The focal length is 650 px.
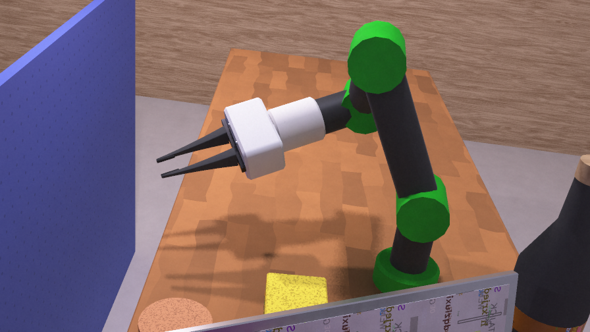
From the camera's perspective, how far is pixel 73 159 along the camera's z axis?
50.97 inches

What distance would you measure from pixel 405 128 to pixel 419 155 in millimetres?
42

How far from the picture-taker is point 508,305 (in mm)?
574

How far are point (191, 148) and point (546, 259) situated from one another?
46.8 centimetres

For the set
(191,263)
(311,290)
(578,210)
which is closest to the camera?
(578,210)

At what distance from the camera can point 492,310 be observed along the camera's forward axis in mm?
568

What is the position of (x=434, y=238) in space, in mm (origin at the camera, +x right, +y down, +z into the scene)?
(172, 88, 796)

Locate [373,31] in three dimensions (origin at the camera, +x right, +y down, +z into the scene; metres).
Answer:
(0.087, -0.148, 0.715)

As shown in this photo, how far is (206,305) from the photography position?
79.2 centimetres

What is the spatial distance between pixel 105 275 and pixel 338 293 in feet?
3.247

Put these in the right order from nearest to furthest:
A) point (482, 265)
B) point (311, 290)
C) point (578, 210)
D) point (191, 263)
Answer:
point (578, 210) < point (311, 290) < point (191, 263) < point (482, 265)

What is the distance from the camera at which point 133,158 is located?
1.842m

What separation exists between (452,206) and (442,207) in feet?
1.038

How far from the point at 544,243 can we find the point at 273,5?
242.5 centimetres

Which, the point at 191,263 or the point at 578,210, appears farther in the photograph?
the point at 191,263

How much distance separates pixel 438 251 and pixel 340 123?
0.825ft

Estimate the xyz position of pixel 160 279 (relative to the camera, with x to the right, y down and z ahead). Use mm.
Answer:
(-170, 144, 825)

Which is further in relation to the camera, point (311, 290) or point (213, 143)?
point (213, 143)

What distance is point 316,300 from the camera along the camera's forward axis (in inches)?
30.05

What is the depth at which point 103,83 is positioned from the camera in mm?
1453

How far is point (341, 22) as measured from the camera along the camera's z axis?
287.5cm

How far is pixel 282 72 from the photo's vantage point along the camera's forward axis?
1578mm
